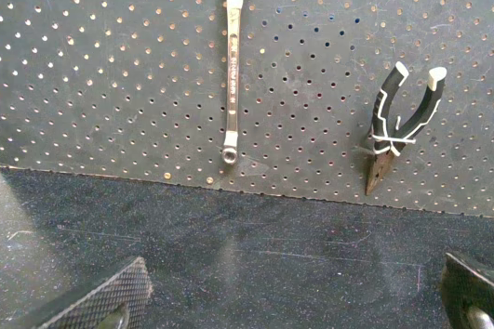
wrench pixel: <233, 78>
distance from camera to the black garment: no black garment visible
